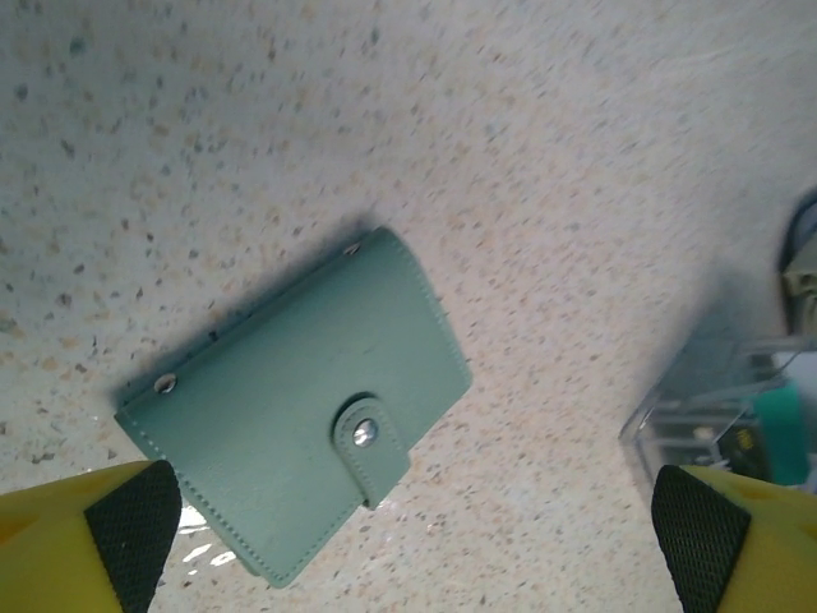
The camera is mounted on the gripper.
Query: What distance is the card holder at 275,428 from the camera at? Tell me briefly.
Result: It's roughly 154 millimeters from the lens.
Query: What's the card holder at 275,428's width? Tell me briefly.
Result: Best guess: 105 millimeters.
